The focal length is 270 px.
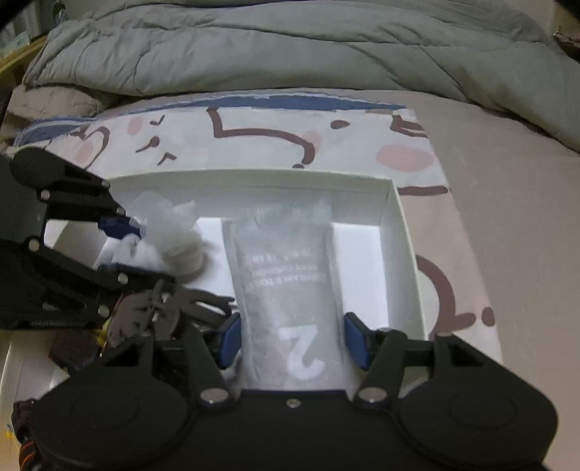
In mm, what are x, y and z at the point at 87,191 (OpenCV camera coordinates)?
(-151, -43, 149)

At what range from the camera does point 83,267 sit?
4.65 inches

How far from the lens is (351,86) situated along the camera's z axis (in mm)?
439

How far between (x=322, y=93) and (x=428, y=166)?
0.248 m

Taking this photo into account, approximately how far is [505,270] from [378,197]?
15.0cm

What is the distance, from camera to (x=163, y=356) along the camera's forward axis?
7.9 centimetres

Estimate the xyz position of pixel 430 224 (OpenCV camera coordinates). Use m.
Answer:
(0.110, -0.021, 0.201)

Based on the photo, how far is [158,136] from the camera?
0.309 meters

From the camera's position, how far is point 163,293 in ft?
0.480

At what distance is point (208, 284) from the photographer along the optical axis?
0.620 ft

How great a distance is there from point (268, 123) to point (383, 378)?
1.048ft

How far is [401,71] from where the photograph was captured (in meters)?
0.416

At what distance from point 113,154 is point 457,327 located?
17.07 inches

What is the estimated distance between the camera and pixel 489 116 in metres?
0.413

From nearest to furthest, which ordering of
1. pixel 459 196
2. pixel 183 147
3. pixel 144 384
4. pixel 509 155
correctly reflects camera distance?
pixel 144 384 → pixel 459 196 → pixel 183 147 → pixel 509 155

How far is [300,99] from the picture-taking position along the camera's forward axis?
1.225ft

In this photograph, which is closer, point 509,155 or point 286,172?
point 286,172

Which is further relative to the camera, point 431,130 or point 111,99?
point 111,99

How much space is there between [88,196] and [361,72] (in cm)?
49.2

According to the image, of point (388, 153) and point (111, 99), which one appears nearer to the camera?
point (388, 153)

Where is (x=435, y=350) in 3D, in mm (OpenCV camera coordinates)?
(45, 32, 75)

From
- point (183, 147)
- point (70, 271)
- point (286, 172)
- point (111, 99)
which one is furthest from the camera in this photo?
point (111, 99)

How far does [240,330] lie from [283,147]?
0.225 m
